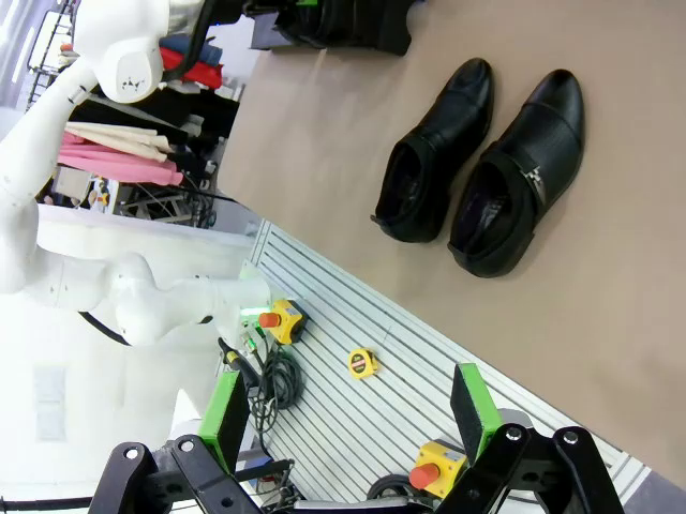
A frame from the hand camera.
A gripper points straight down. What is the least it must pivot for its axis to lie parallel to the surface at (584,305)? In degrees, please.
90
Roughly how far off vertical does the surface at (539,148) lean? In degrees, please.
50
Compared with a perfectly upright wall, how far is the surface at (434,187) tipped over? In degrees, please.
3
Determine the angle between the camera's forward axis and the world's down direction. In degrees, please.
45
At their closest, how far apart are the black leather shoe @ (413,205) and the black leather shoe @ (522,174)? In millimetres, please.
52
